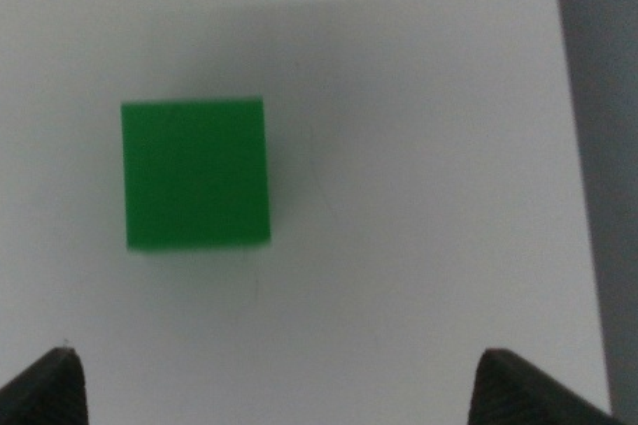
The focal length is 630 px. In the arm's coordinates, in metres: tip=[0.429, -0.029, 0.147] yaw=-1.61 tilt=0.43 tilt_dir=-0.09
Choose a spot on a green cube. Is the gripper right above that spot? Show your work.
Green cube: pixel (193, 140)
Spot straight below the gripper: (249, 333)
Offset right in the image ≈ -0.022 m
Offset up in the image ≈ 0.070 m
Image right, in the arm's axes = (cos(yaw), sin(yaw)) = (cos(-1.61), sin(-1.61)) = (-0.039, -0.999)
Image up, in the arm's axes = (-sin(yaw), cos(yaw)) = (0.999, -0.039)
Move = offset right × image right + offset up × image up = -0.022 × (-0.039, -0.999) + 0.070 × (0.999, -0.039) = (0.071, 0.019) m
New position = tip + move = (0.429, -0.029) + (0.071, 0.019) = (0.500, -0.010) m
Distance to move = √(0.071² + 0.019²) = 0.073 m
Lined up (within 0.02 m)? 0.073 ≥ 0.02, so no
